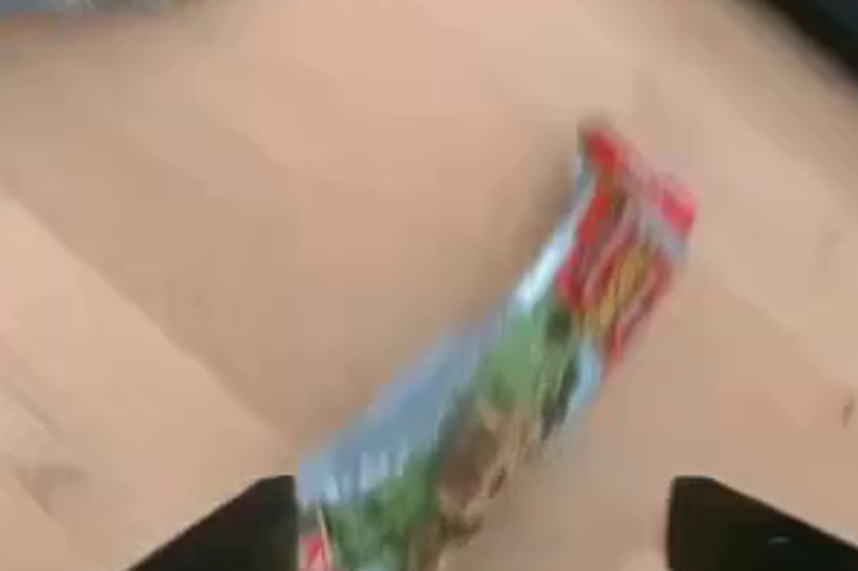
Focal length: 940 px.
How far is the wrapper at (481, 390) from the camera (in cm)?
20.7
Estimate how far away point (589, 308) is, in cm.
20.4
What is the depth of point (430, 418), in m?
0.20
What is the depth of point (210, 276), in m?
0.22
